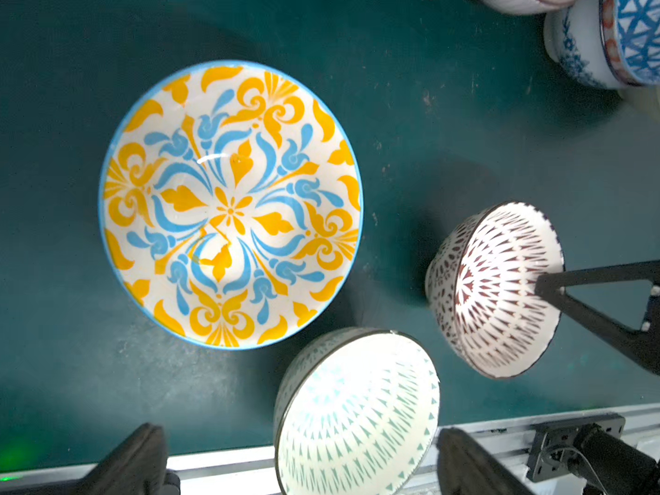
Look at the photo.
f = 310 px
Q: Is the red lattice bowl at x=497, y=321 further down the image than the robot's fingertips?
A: No.
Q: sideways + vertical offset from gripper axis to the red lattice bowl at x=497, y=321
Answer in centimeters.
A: 15.6 cm right, then 6.1 cm down.
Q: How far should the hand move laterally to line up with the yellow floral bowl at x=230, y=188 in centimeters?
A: 4.1 cm left.
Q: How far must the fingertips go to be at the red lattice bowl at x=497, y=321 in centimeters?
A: 22.0 cm.
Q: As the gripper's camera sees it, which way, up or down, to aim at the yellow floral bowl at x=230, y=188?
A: Up.
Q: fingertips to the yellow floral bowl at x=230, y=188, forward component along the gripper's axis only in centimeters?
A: 11.5 cm.
